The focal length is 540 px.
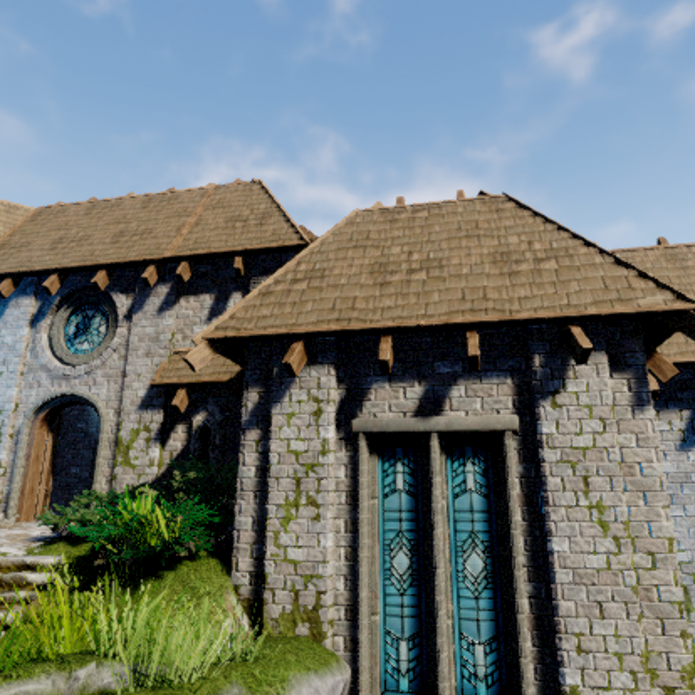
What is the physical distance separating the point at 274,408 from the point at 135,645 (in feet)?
12.6

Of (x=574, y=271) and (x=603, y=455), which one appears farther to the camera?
(x=574, y=271)

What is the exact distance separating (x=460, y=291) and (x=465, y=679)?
17.4 feet

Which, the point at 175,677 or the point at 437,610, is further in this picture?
the point at 437,610

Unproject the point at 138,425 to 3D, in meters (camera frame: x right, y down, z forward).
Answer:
(-4.62, 1.72, 11.89)

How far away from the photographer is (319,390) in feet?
26.4

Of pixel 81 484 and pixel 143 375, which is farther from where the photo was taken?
pixel 81 484

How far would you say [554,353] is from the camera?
7483 mm

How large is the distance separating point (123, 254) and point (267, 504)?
819cm

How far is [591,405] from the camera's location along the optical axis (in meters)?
7.20

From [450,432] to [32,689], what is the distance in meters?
5.38

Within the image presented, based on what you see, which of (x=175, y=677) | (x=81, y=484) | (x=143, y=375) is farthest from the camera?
(x=81, y=484)

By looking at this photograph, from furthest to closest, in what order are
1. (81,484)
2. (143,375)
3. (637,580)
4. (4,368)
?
1. (81,484)
2. (4,368)
3. (143,375)
4. (637,580)

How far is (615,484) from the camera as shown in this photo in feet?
22.6

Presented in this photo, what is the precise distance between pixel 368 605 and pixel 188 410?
635 cm

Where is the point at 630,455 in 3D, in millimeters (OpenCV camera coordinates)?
(3753, 1435, 7113)

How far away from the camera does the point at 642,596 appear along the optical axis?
6.66m

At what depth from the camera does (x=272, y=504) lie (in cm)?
774

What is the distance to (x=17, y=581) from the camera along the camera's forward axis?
7.84 meters

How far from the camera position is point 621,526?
6.74m

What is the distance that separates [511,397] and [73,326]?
429 inches

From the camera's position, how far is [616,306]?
7277mm

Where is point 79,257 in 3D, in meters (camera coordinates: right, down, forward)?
(-6.64, -2.23, 13.35)
